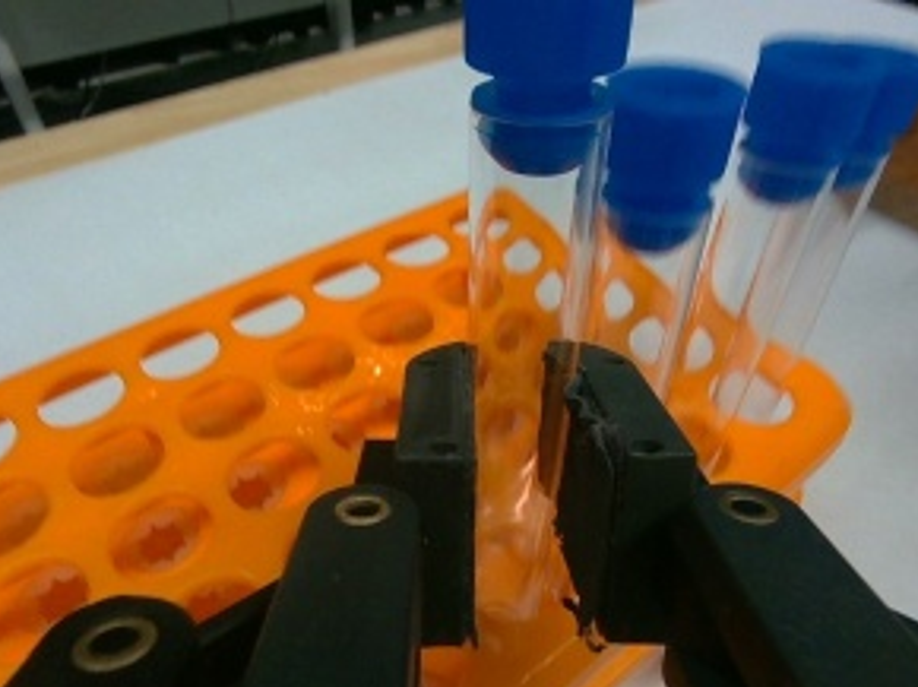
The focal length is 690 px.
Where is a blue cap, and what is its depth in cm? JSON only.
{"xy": [675, 102], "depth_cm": 6.7}
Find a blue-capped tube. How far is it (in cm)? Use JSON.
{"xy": [546, 52], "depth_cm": 5.6}
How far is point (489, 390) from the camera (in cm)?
7.7
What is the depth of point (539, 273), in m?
0.067
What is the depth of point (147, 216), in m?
0.287
